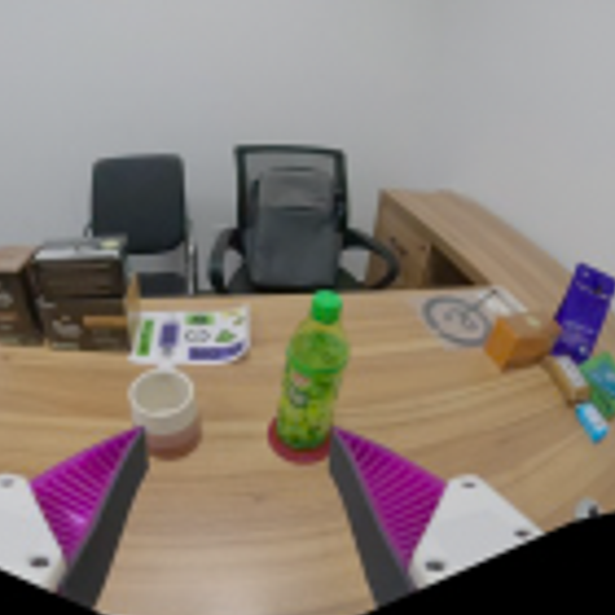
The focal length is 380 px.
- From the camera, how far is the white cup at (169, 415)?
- 374 mm
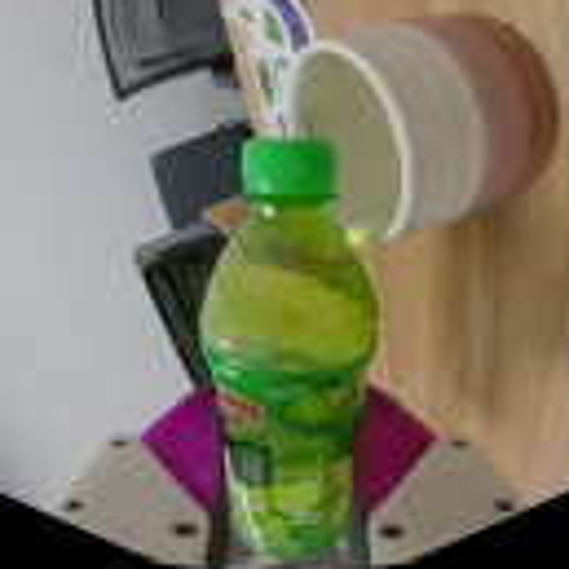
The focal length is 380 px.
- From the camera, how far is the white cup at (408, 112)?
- 86 mm
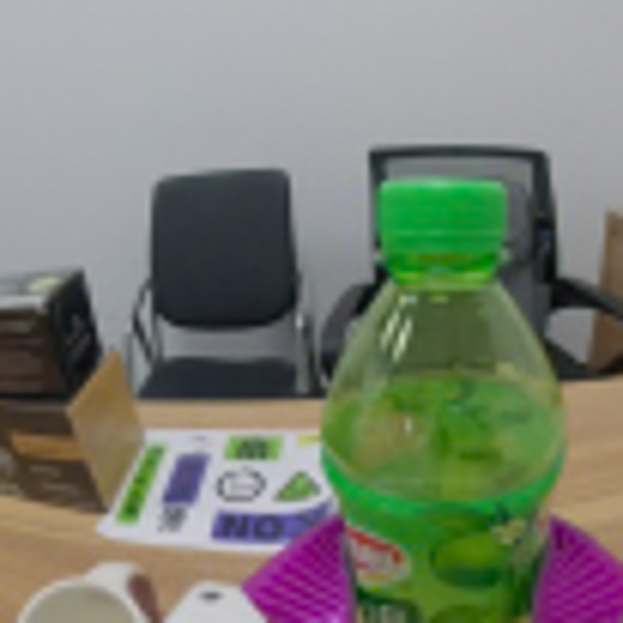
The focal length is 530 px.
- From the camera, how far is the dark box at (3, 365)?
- 328 mm
